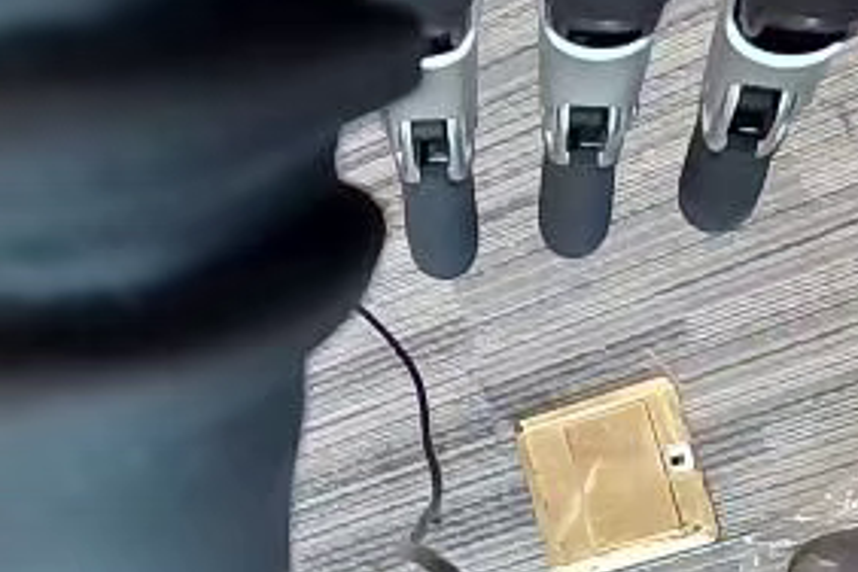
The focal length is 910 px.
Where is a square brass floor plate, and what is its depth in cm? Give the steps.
Position in the image: (622, 497)
Edges: (590, 400), (638, 560)
Size in the image = √((638 − 590)² + (560 − 400)²) = 167 px
Actual size ≈ 10.5 cm
Depth = focal length × actual size / size in the image = 910 × 10.5 / 167 = 57.2 cm
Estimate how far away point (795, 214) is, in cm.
59.0
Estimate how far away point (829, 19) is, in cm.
11.2
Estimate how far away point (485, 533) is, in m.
0.628
